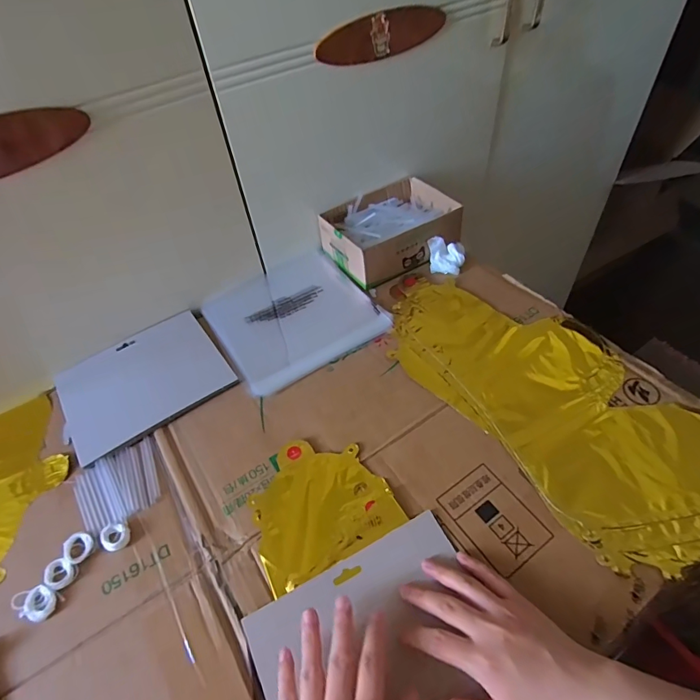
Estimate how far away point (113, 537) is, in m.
0.424
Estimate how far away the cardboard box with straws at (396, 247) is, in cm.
68.6
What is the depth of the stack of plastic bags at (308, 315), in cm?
62.7
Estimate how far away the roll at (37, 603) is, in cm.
39.4
